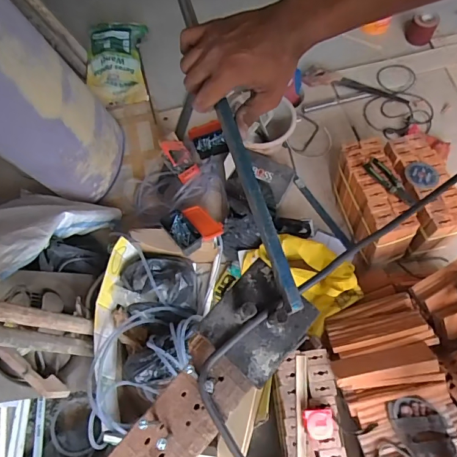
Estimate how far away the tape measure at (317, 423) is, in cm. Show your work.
Endpoints: (319, 407), (319, 441)
Actual size: about 7.9 cm
Size in pixels = 441 - 407 = 34 px
Focal length: about 400 px
Distance = focal length * actual size / size in pixels = 400 * 7.9 / 34 = 92.9 cm
